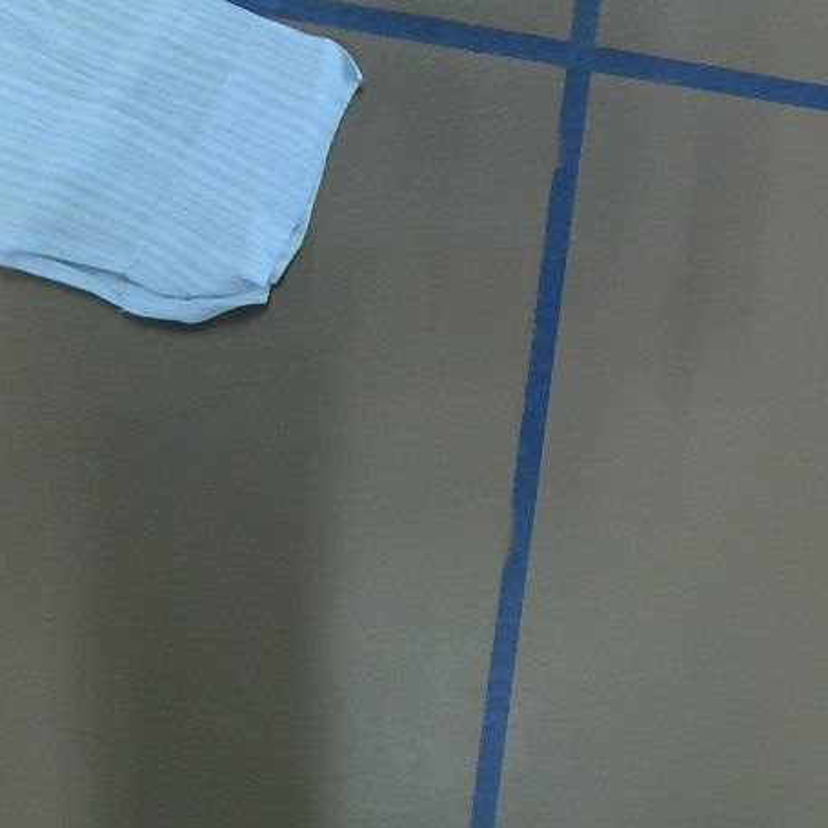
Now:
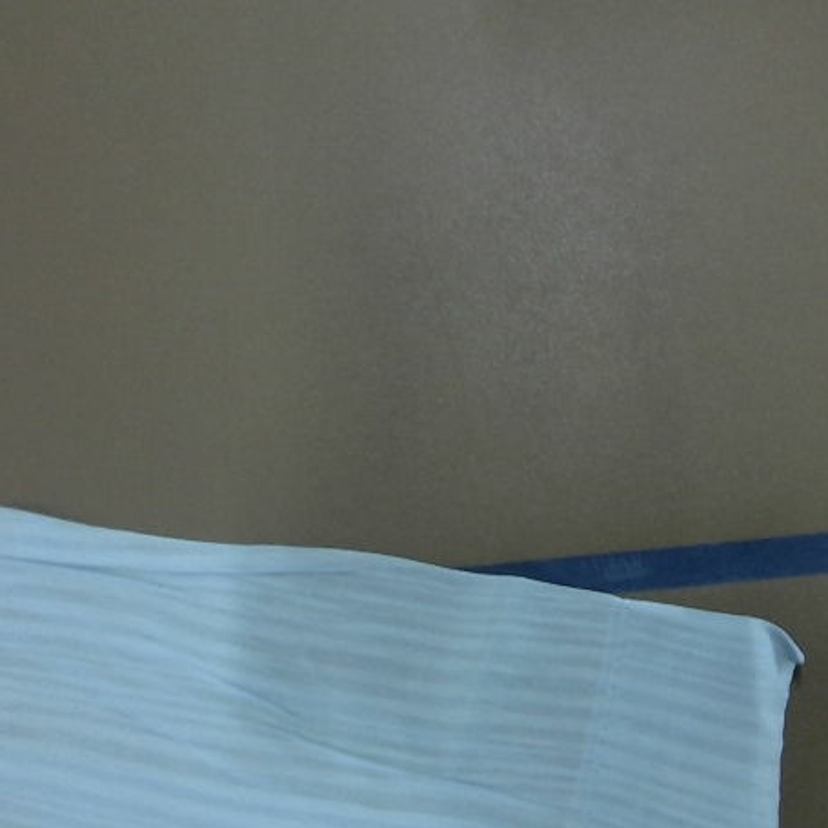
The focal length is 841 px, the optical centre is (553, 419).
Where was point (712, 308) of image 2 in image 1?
out of view
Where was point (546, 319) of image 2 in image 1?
out of view
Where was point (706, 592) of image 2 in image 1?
[317, 28]
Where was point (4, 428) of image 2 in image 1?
out of view
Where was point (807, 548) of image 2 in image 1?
[387, 18]
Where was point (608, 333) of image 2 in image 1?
out of view
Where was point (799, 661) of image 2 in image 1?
[359, 81]
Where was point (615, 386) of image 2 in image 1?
out of view
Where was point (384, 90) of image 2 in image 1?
out of view
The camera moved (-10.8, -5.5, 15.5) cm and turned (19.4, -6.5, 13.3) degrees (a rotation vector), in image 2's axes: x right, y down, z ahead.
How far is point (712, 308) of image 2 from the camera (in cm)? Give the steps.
Match in image 1: out of view, so can't triangulate
Depth by eye ≈ 22.9 cm
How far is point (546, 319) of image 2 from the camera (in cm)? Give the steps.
Match in image 1: out of view, so can't triangulate
Depth by eye ≈ 22.9 cm
